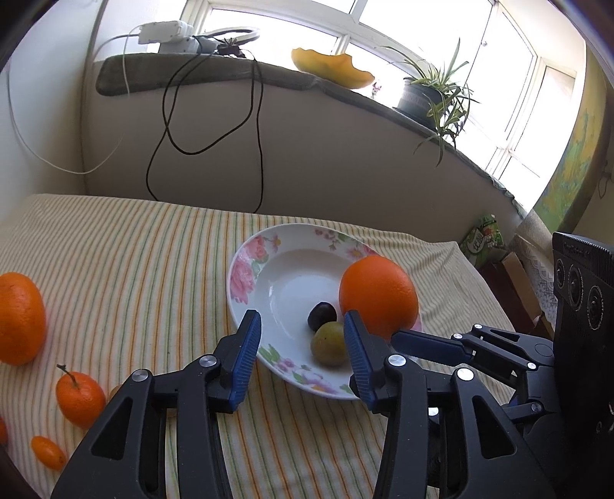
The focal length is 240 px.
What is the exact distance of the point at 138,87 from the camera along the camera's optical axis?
0.256 metres

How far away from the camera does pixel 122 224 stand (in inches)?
7.87

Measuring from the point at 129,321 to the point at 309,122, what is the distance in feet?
1.363

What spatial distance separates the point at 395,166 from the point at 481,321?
0.379 meters

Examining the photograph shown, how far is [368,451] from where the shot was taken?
12.1cm

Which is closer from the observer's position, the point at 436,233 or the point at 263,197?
the point at 263,197

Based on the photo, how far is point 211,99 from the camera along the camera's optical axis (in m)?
0.317

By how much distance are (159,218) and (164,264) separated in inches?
2.76

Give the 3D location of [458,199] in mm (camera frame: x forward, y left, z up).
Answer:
(596, -482, 172)

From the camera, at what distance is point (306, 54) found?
1.064 ft

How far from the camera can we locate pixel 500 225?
2.423ft

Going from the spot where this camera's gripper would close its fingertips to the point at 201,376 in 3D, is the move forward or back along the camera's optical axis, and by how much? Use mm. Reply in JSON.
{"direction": "back", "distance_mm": 61}

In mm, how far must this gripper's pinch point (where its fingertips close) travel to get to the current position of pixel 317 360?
52

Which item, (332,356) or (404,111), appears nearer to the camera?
(332,356)

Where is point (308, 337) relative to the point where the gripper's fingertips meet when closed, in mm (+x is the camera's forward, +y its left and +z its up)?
(50, -5, -31)

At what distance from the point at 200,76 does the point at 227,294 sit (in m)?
0.367

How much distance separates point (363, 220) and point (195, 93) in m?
0.478

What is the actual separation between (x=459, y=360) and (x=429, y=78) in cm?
65.3

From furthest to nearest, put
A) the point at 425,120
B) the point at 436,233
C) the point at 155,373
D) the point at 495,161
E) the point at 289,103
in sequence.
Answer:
the point at 495,161 > the point at 436,233 > the point at 425,120 > the point at 289,103 > the point at 155,373

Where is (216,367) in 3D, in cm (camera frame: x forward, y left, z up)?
(7.5, 3.2, -4.1)

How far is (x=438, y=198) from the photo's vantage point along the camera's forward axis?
58.0 cm

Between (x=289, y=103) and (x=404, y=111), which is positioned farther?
(x=404, y=111)

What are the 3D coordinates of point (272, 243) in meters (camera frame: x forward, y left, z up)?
(0.218, 0.028, 0.010)

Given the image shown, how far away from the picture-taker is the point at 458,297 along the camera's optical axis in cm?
30.3

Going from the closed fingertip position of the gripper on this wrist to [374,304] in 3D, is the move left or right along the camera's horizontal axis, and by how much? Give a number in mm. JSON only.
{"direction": "right", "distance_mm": 53}

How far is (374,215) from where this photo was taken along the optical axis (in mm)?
579

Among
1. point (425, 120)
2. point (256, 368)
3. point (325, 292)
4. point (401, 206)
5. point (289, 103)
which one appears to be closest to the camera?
point (256, 368)
